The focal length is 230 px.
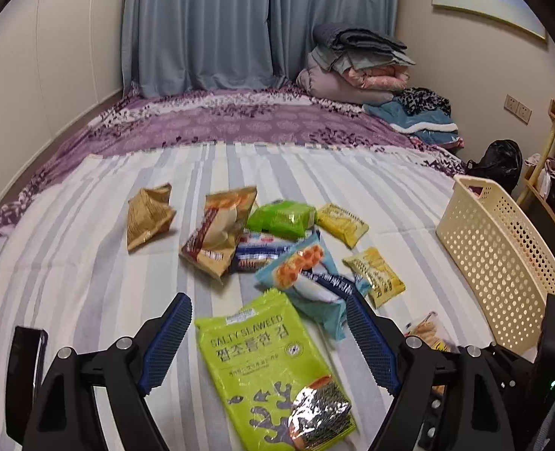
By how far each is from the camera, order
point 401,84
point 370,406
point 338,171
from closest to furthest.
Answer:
point 370,406
point 338,171
point 401,84

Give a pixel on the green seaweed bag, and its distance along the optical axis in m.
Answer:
(275, 383), 0.141 m

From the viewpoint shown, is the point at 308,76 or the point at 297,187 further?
the point at 308,76

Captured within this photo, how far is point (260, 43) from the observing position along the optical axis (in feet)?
3.517

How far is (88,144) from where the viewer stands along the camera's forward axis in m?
0.656

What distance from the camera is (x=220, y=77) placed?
1.214m

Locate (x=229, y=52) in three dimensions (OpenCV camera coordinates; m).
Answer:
(-0.276, -1.062, 1.110)

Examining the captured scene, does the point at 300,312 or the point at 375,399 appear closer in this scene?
the point at 375,399

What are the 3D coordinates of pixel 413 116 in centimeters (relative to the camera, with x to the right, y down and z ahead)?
(77.4, -61.6, 104.0)

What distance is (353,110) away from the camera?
1.145m

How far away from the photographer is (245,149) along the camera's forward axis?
638 millimetres

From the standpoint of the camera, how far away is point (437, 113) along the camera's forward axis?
1.001 metres

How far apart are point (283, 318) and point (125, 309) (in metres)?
0.169

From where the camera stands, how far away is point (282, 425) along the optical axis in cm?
11.6

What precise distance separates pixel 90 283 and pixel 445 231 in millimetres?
508

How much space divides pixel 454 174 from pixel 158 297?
113.3cm

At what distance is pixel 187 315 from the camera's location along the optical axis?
10.2cm

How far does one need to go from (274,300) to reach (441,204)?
41.6 cm

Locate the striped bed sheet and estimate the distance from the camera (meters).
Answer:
(80,259), 0.231 meters
